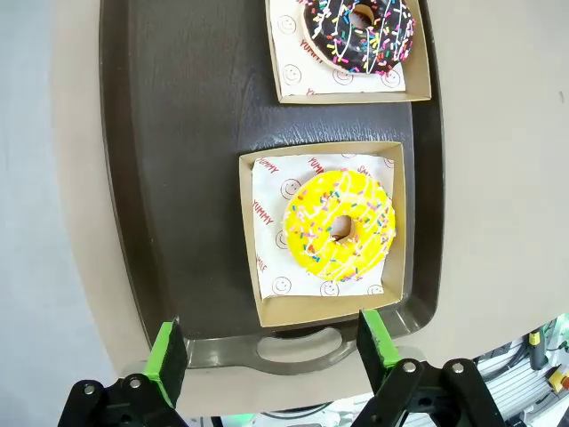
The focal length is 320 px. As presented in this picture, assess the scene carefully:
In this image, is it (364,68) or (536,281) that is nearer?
(364,68)

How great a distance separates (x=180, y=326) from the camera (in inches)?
11.57

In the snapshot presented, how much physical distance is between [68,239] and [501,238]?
0.473m

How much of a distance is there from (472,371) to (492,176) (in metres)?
0.293

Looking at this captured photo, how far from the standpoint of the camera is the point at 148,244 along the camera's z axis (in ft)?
0.887

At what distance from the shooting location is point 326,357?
294 millimetres

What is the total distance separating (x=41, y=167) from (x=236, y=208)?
0.197m

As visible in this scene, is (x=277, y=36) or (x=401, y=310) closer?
(x=277, y=36)

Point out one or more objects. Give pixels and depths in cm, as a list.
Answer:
- yellow donut (340, 225): 26.8 cm

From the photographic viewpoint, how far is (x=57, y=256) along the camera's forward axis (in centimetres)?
26.3

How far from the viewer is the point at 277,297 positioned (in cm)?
28.5

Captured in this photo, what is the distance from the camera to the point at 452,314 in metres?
0.336

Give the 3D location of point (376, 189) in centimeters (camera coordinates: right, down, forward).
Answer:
(7.4, -2.2, 24.9)

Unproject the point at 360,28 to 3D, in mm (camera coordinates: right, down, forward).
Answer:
(66, -163, 238)

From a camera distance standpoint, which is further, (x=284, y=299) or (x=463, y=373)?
(x=284, y=299)

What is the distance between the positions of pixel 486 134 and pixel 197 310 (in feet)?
1.149

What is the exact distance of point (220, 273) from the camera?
0.938 ft

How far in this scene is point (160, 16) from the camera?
227 millimetres
